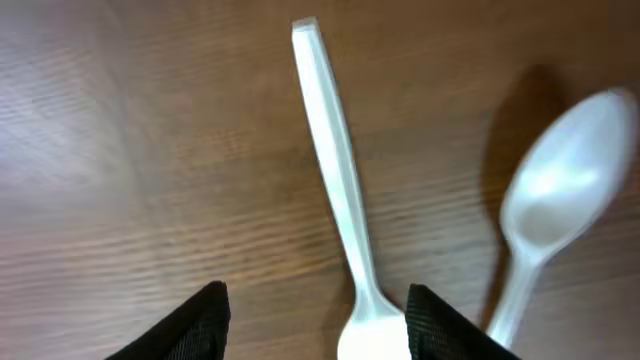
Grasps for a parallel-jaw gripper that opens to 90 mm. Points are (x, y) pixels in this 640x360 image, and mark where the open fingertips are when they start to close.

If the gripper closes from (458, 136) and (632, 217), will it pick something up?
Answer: Yes

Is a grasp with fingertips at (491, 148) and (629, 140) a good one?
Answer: Yes

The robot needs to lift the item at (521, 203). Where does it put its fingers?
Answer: [[483, 158], [612, 203]]

